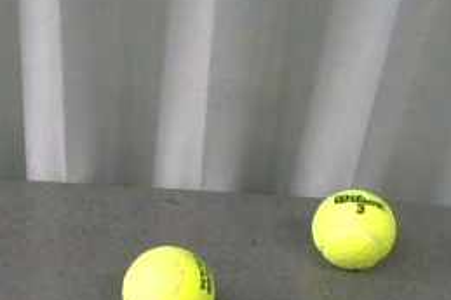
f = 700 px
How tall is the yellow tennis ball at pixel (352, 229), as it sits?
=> 6.3 cm.
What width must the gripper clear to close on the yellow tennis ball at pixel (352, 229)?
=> 6.8 cm.
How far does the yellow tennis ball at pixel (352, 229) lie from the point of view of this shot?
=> 57.5 cm.
